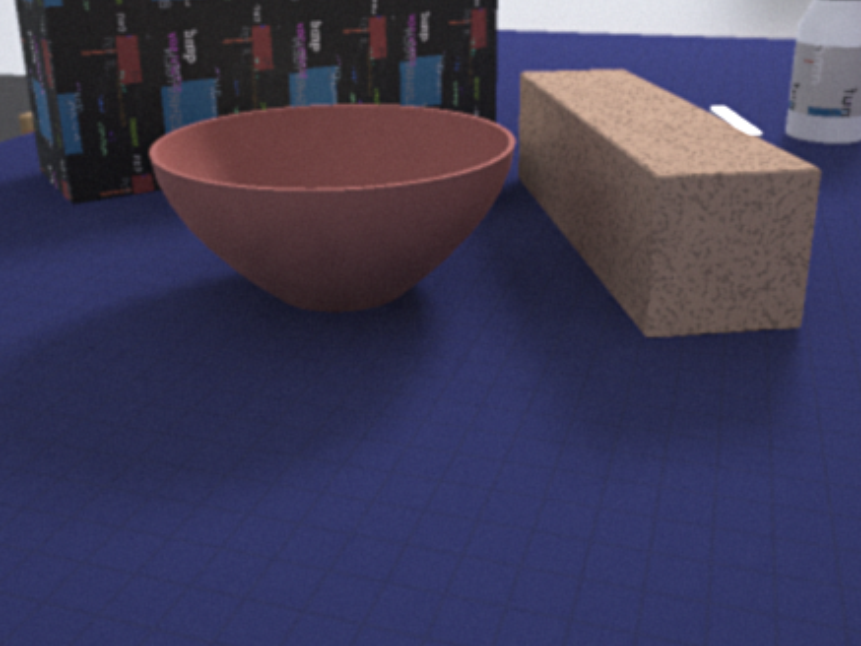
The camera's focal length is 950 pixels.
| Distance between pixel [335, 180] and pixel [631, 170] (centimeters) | 13.0 cm |
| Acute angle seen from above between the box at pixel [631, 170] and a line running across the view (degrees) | 83 deg |
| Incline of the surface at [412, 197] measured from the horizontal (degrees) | 80 deg |
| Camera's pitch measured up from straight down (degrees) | 66 deg |
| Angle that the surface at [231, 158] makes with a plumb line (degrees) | 25 deg |
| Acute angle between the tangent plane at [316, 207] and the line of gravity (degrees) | 11 deg |
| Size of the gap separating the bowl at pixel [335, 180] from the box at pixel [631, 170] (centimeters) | 3.3 cm |
